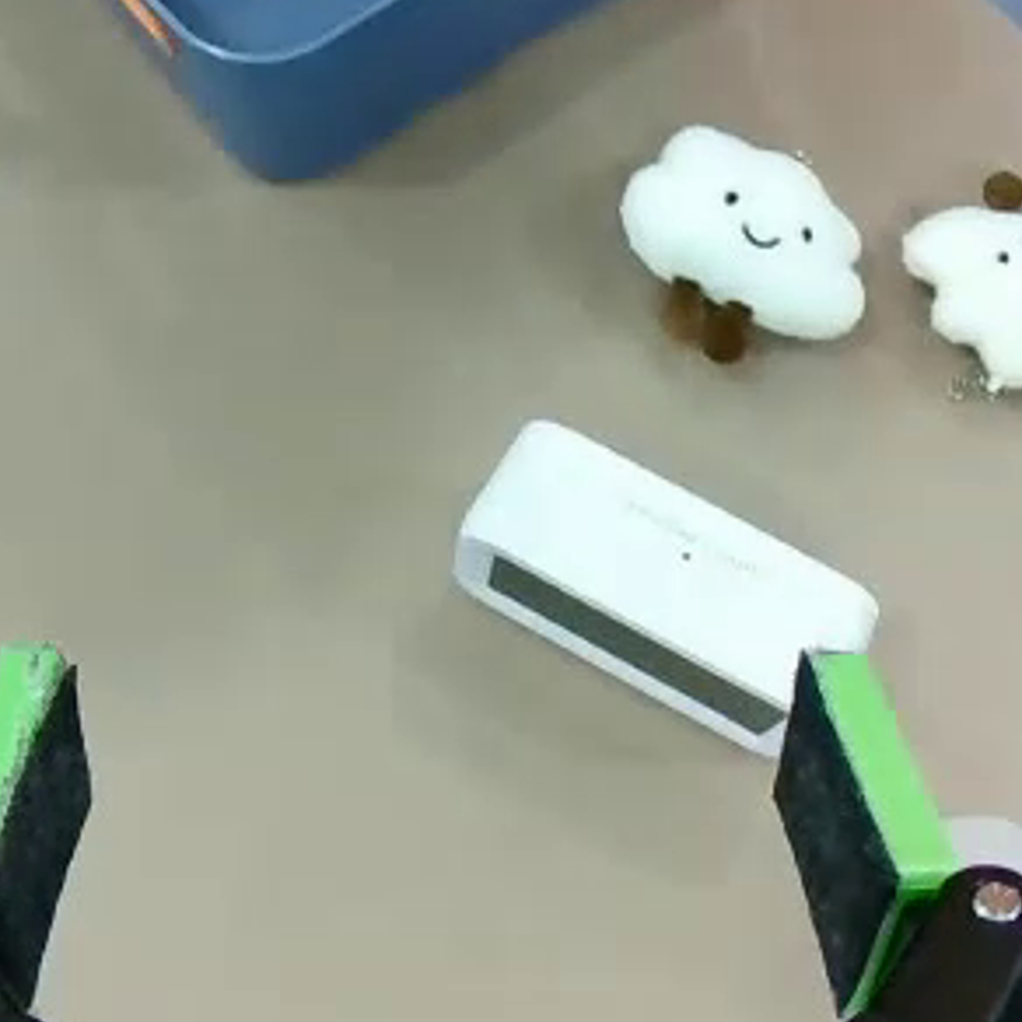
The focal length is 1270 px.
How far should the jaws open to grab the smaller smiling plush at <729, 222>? 3 inches.
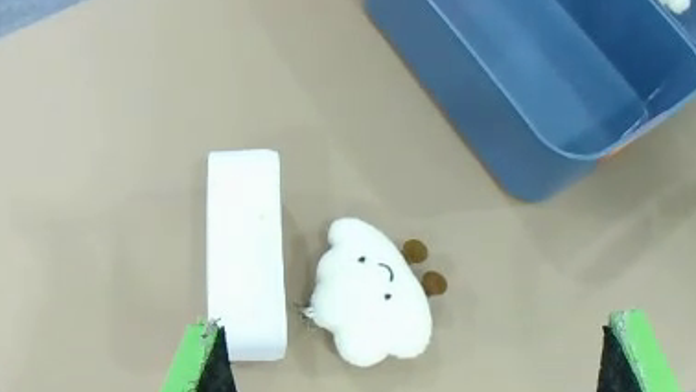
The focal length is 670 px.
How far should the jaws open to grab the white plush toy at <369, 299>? 4 inches.
